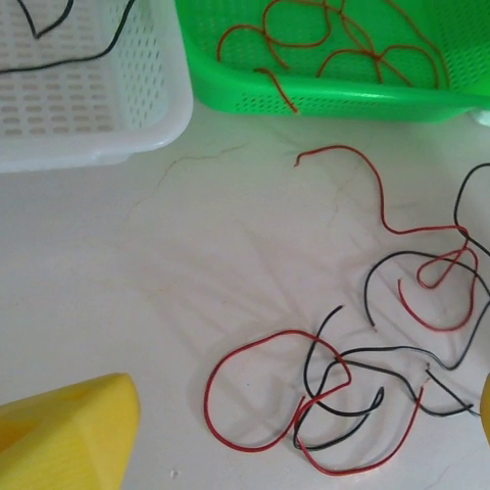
> Aligning with the white basket near column 116, row 106. Lateral correction? Vertical correction in cm? Just the number. Positive means right and up.
(-15.9, +3.1)
> How far past the fingertips, in the pointing direction, is the white basket near column 116, row 106 in cm? Just the number.
28.1
